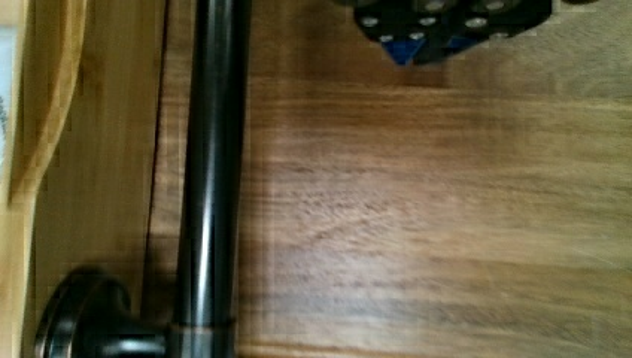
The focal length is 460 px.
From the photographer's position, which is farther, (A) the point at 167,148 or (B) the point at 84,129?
(A) the point at 167,148

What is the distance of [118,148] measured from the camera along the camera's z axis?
0.204 meters

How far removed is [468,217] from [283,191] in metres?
0.097

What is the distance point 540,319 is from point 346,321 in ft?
0.318

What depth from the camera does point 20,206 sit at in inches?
5.80

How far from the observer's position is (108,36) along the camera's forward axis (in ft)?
0.625

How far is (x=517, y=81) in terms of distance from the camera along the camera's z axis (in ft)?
0.794

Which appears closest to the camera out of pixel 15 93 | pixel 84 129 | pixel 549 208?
pixel 15 93

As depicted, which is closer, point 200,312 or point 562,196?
point 200,312

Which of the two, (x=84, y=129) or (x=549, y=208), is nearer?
(x=84, y=129)

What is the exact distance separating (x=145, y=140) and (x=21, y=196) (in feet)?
0.291

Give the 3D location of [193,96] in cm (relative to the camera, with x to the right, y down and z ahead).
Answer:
(-5.1, -3.0, 18.0)

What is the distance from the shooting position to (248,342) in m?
0.237

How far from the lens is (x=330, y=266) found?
239 mm

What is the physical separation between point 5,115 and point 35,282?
0.326ft

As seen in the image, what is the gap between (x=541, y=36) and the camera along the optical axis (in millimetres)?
243

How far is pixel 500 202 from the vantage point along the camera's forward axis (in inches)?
9.34

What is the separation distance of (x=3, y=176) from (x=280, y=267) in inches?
5.18

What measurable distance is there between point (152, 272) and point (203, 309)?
8.6cm

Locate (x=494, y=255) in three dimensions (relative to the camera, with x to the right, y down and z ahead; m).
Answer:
(0.087, 0.042, 0.235)

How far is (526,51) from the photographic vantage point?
24.3 centimetres

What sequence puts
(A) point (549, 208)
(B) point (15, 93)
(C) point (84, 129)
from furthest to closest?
(A) point (549, 208) > (C) point (84, 129) > (B) point (15, 93)

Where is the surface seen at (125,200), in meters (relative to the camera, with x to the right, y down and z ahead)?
(-0.092, 0.012, 0.215)
